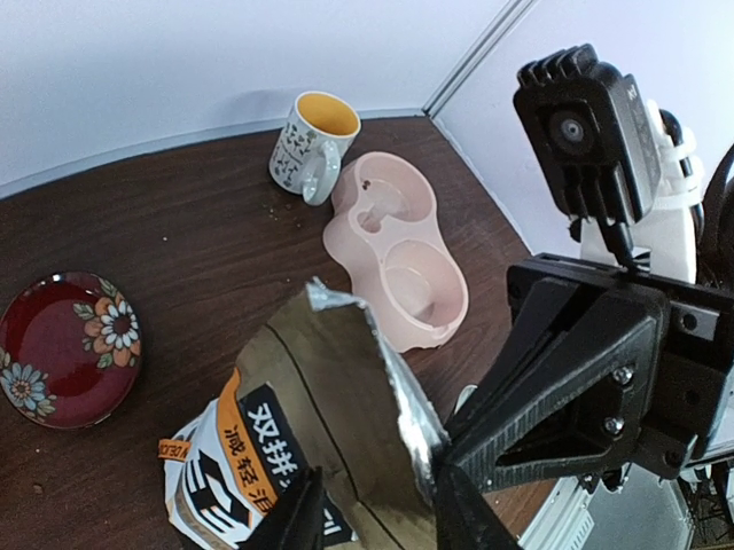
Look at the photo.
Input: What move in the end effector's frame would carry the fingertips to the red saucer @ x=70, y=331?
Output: Left: 30.2 centimetres, then down: 7.4 centimetres, then forward: 18.3 centimetres
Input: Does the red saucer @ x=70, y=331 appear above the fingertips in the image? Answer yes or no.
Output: Yes
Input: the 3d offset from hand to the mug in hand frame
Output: Left: 6.8 centimetres, then up: 6.0 centimetres, then forward: 39.2 centimetres
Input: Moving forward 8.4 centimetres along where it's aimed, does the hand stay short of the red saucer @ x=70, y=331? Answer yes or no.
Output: Yes
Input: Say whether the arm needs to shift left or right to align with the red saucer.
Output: Left
